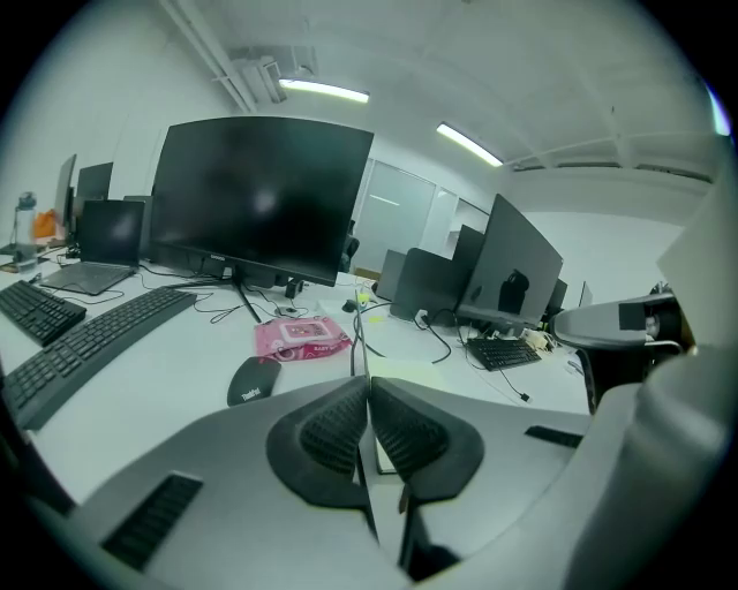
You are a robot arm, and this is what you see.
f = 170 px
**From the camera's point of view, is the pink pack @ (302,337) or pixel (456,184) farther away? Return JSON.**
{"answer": "pixel (456,184)"}

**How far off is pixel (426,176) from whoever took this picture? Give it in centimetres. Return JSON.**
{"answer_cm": 283.5}

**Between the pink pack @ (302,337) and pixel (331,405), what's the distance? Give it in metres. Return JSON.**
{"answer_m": 0.260}

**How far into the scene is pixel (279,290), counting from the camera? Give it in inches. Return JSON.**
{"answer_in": 21.8}

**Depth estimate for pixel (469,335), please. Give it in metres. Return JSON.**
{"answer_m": 0.590}

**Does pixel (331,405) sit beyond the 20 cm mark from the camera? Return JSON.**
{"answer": false}

